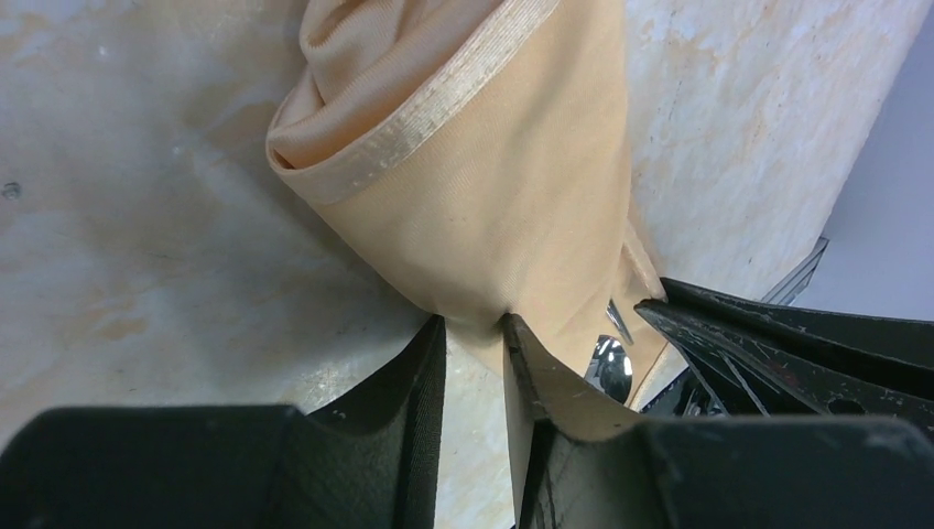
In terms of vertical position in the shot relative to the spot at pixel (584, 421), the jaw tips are further up.
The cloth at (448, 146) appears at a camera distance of 94 mm.
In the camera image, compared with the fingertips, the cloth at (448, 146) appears higher.
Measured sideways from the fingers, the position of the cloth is 5 mm to the left.
